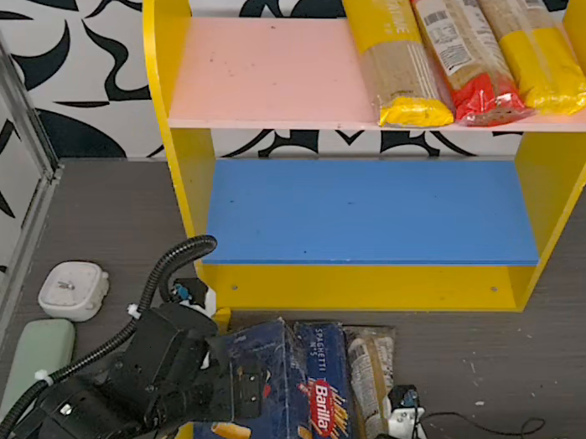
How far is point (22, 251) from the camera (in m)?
1.163
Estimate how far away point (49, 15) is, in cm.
103.5
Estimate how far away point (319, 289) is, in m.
1.034
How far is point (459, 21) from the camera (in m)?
0.777
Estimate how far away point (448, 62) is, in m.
0.730
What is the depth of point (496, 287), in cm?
103.6
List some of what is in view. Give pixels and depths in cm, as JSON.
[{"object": "yellow end spaghetti bag", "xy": [549, 70], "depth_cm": 71.9}, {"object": "red end spaghetti bag", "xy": [469, 54], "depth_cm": 72.9}, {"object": "white round device", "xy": [70, 290], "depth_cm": 100.1}]
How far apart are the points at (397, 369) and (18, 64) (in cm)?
82.9
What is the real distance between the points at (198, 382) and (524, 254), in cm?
51.5
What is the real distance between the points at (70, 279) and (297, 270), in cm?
36.4
